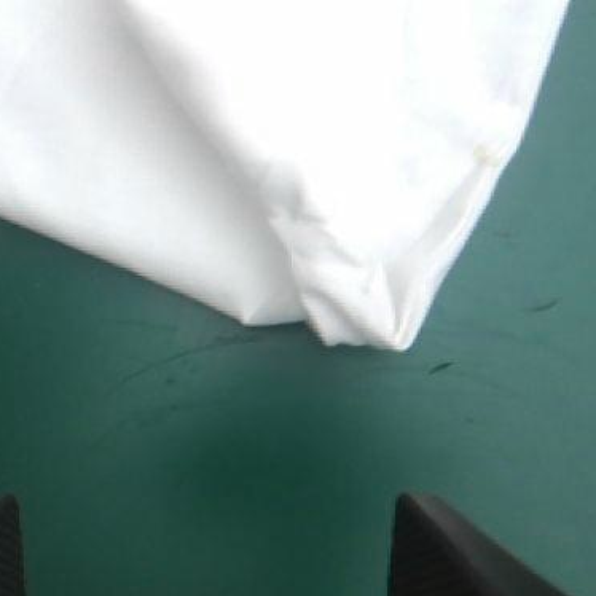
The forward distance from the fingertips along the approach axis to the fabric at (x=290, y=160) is 0.132 m.
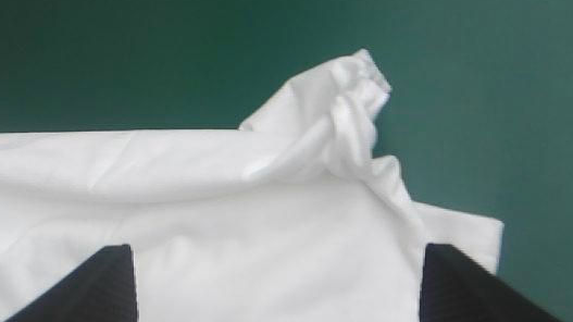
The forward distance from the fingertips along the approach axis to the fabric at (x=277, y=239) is 0.112 m.
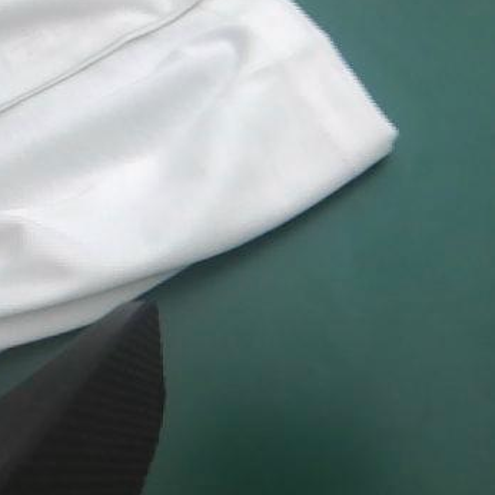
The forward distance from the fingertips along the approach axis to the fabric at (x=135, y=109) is 0.165 m.
